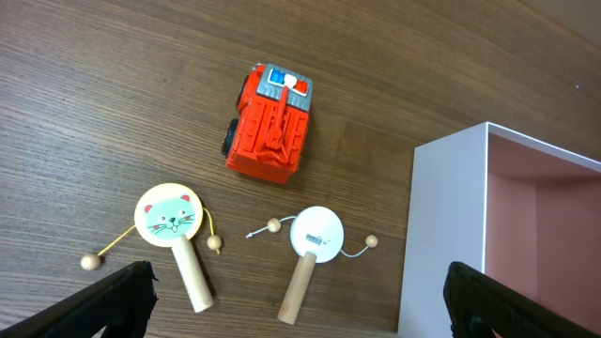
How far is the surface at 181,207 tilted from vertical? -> 87 deg
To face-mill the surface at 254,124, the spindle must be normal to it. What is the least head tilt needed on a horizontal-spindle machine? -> 83 deg
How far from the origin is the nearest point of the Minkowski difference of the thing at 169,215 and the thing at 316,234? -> 2.1 inches
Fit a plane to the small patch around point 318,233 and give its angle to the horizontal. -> 4 deg
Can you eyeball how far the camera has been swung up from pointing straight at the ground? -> 21 deg
